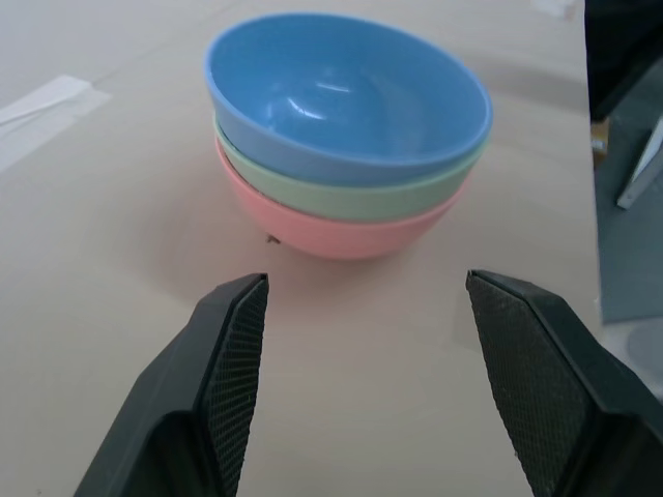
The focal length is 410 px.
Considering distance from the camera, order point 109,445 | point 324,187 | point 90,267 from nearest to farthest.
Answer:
point 109,445 → point 324,187 → point 90,267

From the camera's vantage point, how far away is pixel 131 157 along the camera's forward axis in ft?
0.90

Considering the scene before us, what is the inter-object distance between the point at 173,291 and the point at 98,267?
0.04m

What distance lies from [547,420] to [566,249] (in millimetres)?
231

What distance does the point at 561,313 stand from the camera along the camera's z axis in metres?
0.07

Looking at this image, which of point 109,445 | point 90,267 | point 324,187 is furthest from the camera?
point 90,267

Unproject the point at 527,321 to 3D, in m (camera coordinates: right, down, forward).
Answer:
(0.036, 0.013, 0.074)

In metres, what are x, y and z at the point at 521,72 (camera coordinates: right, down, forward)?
(0.195, -0.183, 0.415)

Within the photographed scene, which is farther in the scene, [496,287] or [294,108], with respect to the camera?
[294,108]

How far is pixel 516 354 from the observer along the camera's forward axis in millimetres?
77

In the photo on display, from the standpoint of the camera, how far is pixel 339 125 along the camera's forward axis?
0.874 ft

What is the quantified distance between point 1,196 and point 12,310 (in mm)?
90

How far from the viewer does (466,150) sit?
0.586 ft

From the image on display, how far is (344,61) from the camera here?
25.4cm

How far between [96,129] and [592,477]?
33.5 cm

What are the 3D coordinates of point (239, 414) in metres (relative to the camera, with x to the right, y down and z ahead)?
(-0.017, 0.030, 0.073)

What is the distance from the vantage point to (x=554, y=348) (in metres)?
0.07

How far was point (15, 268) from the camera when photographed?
0.21 m

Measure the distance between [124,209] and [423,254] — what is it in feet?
0.59

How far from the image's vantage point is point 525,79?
0.41 m

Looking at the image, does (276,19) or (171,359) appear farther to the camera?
(276,19)

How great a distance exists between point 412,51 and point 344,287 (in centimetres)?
14.3

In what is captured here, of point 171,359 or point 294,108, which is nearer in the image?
point 171,359
